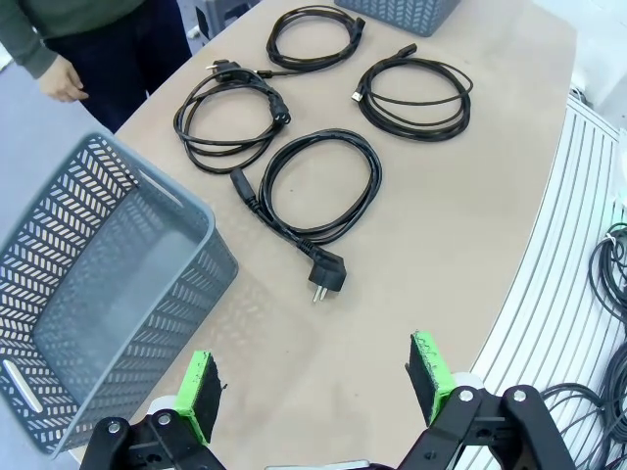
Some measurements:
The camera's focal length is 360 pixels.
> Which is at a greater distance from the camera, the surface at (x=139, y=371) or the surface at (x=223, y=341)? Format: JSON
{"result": "surface at (x=223, y=341)"}
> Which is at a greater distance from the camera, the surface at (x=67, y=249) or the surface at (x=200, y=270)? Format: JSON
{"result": "surface at (x=67, y=249)"}
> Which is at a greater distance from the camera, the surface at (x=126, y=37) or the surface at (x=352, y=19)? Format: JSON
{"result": "surface at (x=126, y=37)"}
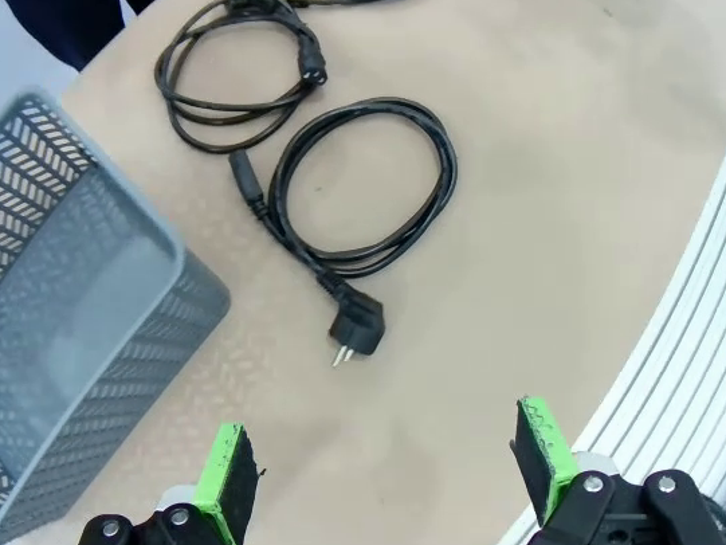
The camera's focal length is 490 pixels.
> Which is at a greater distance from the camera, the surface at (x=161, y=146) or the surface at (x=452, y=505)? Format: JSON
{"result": "surface at (x=161, y=146)"}
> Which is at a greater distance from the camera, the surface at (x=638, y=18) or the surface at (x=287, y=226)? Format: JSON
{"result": "surface at (x=638, y=18)"}
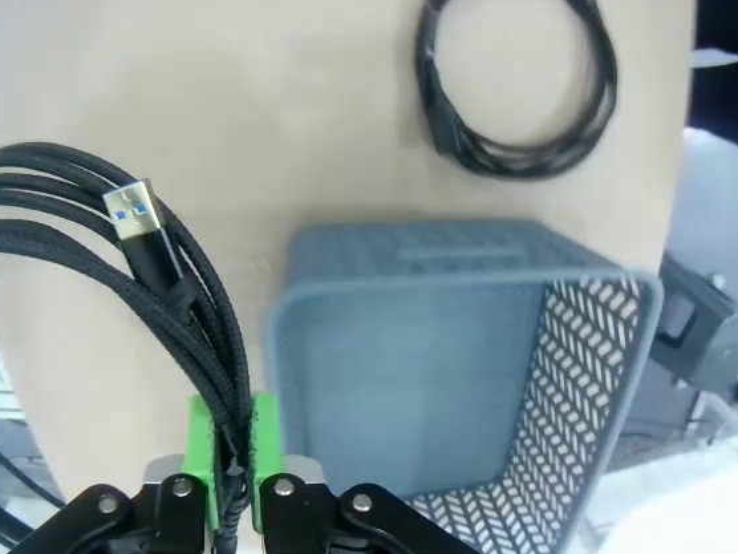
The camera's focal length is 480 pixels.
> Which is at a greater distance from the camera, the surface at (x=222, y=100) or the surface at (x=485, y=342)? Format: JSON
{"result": "surface at (x=485, y=342)"}
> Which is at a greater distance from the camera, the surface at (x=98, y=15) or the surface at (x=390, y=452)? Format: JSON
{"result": "surface at (x=390, y=452)"}
